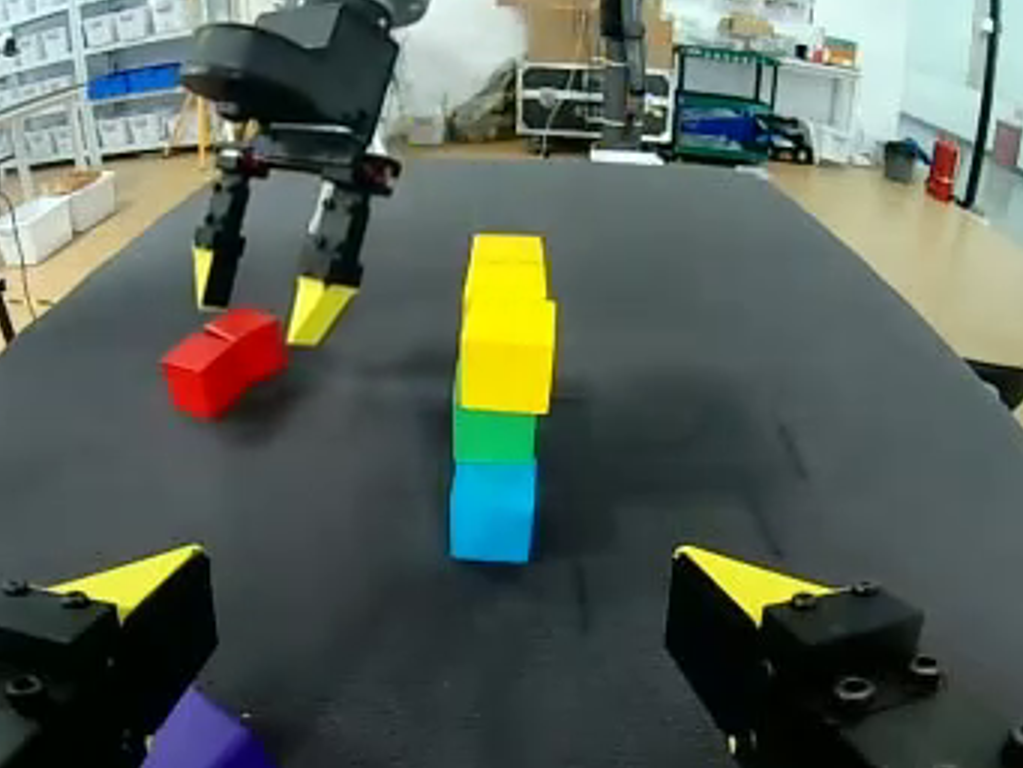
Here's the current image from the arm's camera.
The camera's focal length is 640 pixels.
1. How far does the yellow cube at pixel column 508, row 343 lie from the point of view of this shot? Use inches. Just the number.
8.0
2. Width of the yellow cube at pixel column 508, row 343 please. Use inches. Just the number.
1.2
